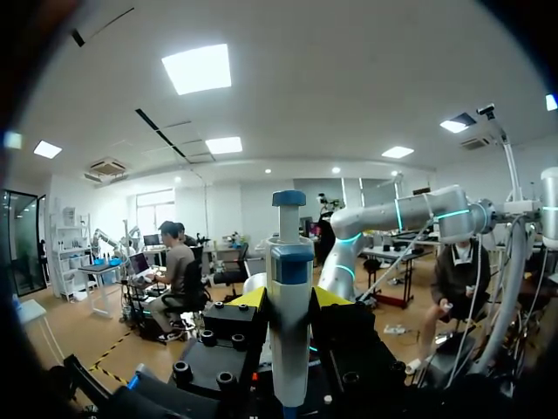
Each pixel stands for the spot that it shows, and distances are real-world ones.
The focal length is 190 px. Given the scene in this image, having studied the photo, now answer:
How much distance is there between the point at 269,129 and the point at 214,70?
1.513m

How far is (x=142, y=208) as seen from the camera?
4.573 m

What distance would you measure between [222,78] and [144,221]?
5.316 metres

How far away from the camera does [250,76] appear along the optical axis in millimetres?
1384

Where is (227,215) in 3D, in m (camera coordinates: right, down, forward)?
(-1.644, -0.096, 4.896)

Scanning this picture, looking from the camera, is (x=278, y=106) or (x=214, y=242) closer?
(x=278, y=106)

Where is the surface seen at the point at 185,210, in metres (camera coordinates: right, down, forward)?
(-2.936, -0.226, 4.717)

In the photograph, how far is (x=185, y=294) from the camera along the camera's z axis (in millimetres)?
1508

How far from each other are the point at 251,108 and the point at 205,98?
61.1cm

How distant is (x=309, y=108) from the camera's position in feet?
6.861

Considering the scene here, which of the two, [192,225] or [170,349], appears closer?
[170,349]

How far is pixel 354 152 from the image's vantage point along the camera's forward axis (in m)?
3.770

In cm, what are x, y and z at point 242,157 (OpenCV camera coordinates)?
(-94.7, -128.1, 365.7)

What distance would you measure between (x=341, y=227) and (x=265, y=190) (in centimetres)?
466.8

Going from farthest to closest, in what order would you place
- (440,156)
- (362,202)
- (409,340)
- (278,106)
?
(362,202)
(440,156)
(278,106)
(409,340)

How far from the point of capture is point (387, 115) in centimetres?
213.0

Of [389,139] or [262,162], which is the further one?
[262,162]

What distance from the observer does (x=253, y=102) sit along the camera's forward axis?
184.7cm

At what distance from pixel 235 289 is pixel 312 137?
308.2 cm

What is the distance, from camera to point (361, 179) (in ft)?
18.566

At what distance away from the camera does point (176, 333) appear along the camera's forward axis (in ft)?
5.123

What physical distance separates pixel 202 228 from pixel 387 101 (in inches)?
198.15

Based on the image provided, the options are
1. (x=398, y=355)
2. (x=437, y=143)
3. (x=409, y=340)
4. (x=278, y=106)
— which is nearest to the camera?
(x=398, y=355)
